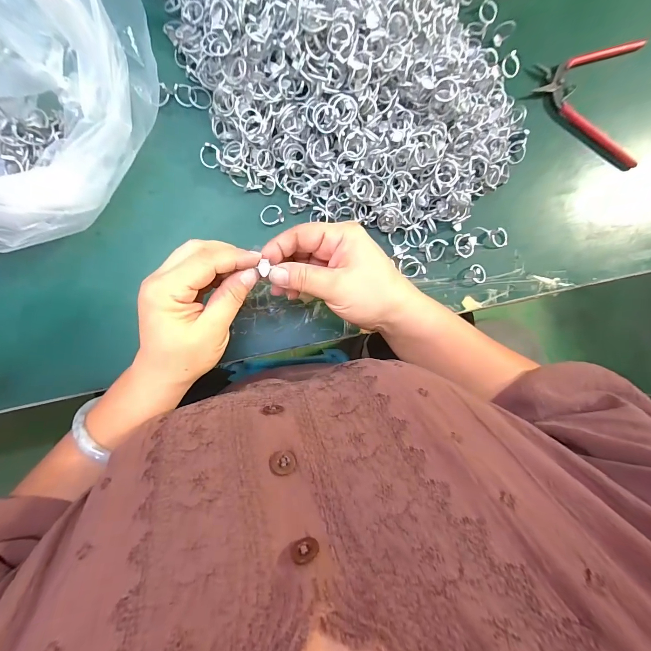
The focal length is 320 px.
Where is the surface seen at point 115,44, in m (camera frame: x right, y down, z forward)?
(-0.162, -0.216, 0.232)

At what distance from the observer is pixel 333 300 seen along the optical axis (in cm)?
23.3

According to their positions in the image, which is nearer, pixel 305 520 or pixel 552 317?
pixel 305 520

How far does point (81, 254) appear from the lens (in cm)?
28.2

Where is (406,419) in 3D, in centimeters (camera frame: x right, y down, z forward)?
(4.6, 5.4, 19.0)

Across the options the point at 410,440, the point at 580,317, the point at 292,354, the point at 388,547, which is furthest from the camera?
the point at 580,317

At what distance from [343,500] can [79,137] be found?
31.4 cm

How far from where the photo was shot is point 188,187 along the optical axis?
0.31 meters

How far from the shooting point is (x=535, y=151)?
0.38 metres

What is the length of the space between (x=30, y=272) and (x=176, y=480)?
0.25 m

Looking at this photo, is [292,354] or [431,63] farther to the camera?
[292,354]

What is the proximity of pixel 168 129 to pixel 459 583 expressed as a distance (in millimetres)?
401

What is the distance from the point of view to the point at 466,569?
136 millimetres

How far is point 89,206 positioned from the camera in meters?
0.25

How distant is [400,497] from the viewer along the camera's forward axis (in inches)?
6.22

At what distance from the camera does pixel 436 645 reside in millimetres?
119

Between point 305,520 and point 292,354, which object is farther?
point 292,354

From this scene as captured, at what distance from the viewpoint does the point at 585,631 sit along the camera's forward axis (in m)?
0.12

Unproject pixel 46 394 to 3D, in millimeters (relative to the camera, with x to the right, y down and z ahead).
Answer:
(-250, 61, 272)

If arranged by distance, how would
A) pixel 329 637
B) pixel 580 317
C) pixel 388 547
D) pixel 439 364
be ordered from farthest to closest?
1. pixel 580 317
2. pixel 439 364
3. pixel 388 547
4. pixel 329 637

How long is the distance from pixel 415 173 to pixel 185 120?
23.2 cm

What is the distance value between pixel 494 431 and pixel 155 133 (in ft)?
1.25

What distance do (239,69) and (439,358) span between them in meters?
0.30
